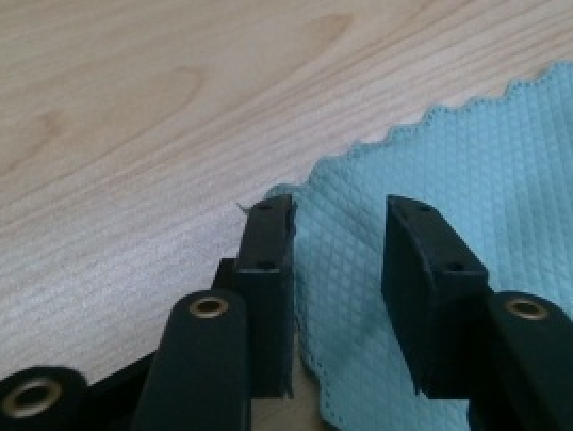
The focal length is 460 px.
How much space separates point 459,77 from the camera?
0.454 ft

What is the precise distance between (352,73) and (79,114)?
0.259 ft

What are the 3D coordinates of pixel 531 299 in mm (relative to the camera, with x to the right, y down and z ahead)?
(37, 13, 69)

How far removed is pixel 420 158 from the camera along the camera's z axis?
11.0cm

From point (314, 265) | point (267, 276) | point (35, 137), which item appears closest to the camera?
point (267, 276)

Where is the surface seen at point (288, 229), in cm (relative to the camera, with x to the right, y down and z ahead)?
(0.0, 0.3, 8.7)

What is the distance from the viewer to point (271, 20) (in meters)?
0.144

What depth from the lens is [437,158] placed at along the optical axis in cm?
11.1

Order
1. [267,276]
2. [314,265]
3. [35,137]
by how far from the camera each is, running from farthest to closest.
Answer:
[35,137], [314,265], [267,276]

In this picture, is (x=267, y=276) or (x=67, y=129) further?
(x=67, y=129)

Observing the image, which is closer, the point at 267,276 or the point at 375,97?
the point at 267,276

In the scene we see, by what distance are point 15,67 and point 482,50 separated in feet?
0.461

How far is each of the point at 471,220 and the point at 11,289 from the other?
0.351 ft

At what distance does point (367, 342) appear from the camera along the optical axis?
9.1cm

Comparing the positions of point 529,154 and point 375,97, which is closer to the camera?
point 529,154

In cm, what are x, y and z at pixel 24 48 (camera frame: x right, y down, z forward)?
(-7.8, -5.0, 13.7)

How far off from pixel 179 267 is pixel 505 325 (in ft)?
0.244

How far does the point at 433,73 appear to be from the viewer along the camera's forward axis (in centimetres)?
13.9

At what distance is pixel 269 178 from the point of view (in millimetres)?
123

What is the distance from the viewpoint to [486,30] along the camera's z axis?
14.6 centimetres

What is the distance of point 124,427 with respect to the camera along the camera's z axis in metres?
0.063

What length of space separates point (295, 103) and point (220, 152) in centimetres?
2.6

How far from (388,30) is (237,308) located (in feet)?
0.368
